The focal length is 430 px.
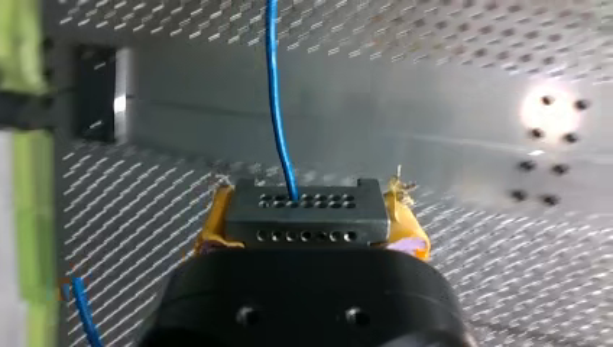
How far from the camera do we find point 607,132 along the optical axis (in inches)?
15.78

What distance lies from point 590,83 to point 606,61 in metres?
0.022

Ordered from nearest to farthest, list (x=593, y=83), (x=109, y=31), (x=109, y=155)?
1. (x=593, y=83)
2. (x=109, y=31)
3. (x=109, y=155)

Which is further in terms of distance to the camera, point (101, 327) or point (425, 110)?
point (101, 327)

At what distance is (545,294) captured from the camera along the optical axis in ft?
1.475

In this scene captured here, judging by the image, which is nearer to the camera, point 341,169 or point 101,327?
point 341,169

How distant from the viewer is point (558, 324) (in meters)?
0.456

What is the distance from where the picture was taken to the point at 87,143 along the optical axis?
0.475 m

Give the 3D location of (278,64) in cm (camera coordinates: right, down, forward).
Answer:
(-2.7, -11.2, 42.6)

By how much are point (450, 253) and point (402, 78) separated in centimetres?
18.7

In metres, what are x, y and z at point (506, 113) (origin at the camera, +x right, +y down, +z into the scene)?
(0.189, -0.061, 0.409)

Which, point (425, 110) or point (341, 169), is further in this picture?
point (341, 169)

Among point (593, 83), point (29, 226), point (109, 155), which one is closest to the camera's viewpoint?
point (593, 83)

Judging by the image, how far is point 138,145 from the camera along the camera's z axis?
469mm

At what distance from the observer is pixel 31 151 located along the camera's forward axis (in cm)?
48.8

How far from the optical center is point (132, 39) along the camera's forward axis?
43.9 centimetres

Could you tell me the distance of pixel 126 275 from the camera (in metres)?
0.514

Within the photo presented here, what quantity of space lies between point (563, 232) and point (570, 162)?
7.0cm

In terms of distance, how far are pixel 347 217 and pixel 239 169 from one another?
1.180 feet

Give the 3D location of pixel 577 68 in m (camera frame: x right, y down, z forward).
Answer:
(0.244, -0.098, 0.390)

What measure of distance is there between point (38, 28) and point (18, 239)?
0.818 ft

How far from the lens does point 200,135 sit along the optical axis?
0.457 meters

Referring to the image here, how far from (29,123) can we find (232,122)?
230 mm
